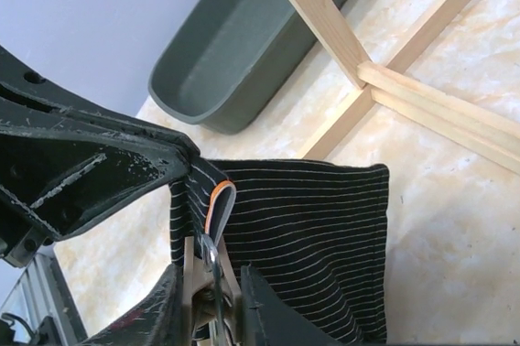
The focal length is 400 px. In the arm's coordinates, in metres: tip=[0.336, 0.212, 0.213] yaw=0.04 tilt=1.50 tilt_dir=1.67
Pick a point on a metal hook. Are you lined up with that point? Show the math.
Metal hook: pixel (209, 247)
Going straight down, the gripper lands at: (219, 273)
Error right in the picture ≈ 0.001 m
Error up in the picture ≈ 0.007 m
Picture right, in the arm's axes = (cos(yaw), sin(yaw)) = (cos(0.04), sin(0.04)) = (0.999, 0.040)
Picture up, in the arm's axes = (-sin(yaw), cos(yaw)) = (-0.040, 0.999)
Move = error right × picture right + error up × picture up = 0.001 × (0.999, 0.040) + 0.007 × (-0.040, 0.999) = (0.001, 0.007) m
New position = tip + move = (0.336, 0.212) + (0.001, 0.007) = (0.337, 0.219) m
Distance to move = √(0.001² + 0.007²) = 0.007 m
Lined up (within 0.02 m)? 0.007 < 0.02, so yes
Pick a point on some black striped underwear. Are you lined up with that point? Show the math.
Black striped underwear: pixel (303, 227)
Going straight down, the gripper lands at: (219, 273)
Error right in the picture ≈ 0.007 m
Error up in the picture ≈ 0.048 m
Picture right, in the arm's axes = (cos(yaw), sin(yaw)) = (cos(0.04), sin(0.04)) = (0.999, 0.040)
Picture up, in the arm's axes = (-sin(yaw), cos(yaw)) = (-0.040, 0.999)
Move = error right × picture right + error up × picture up = 0.007 × (0.999, 0.040) + 0.048 × (-0.040, 0.999) = (0.005, 0.048) m
New position = tip + move = (0.336, 0.212) + (0.005, 0.048) = (0.341, 0.260) m
Distance to move = √(0.005² + 0.048²) = 0.048 m
Lined up (within 0.02 m)? 0.048 ≥ 0.02, so no
